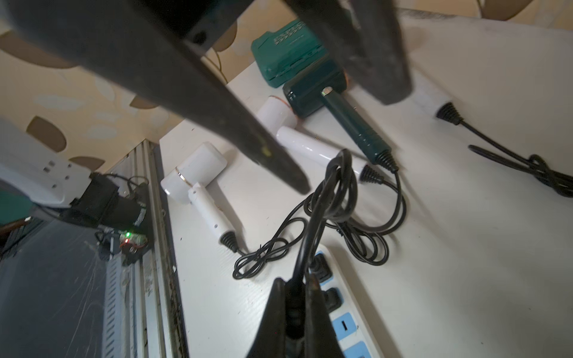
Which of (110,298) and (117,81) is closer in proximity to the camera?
(117,81)

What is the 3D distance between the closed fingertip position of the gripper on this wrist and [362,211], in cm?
20.6

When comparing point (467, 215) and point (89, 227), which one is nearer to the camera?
point (467, 215)

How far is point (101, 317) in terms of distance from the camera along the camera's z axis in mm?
365

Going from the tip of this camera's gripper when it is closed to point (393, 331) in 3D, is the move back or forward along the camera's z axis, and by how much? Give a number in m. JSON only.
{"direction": "forward", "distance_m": 0.112}

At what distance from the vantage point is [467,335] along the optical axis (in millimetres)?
185

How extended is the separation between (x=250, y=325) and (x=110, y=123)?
659mm

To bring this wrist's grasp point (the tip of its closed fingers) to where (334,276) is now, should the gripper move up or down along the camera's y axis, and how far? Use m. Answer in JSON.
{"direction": "down", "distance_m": 0.057}

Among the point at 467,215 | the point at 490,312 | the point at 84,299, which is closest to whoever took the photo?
the point at 490,312

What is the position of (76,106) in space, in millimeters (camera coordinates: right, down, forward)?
(-566, -170, 530)

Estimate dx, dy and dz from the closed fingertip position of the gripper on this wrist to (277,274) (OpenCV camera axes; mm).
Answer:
(-19, 79, 187)

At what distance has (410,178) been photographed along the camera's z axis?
0.272 metres

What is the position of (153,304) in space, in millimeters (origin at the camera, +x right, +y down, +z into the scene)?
(-235, 204, 342)

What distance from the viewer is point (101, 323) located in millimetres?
359

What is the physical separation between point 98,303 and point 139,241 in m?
0.129

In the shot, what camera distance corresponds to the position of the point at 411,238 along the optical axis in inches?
9.38

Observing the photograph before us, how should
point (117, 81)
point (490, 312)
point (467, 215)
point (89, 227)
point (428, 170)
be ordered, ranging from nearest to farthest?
point (117, 81)
point (490, 312)
point (467, 215)
point (428, 170)
point (89, 227)

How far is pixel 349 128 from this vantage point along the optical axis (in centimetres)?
31.9

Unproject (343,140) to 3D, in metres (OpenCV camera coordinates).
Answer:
(0.091, -0.056, 0.348)

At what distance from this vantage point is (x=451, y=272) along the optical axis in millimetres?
210

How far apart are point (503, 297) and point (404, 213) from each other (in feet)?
0.348

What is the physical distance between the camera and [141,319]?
1.097ft

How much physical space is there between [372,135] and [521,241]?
18.4 centimetres

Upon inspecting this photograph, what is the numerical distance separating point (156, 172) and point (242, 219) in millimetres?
352

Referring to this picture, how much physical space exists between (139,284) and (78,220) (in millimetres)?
147

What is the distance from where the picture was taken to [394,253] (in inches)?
9.39

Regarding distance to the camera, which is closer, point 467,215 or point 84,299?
point 467,215
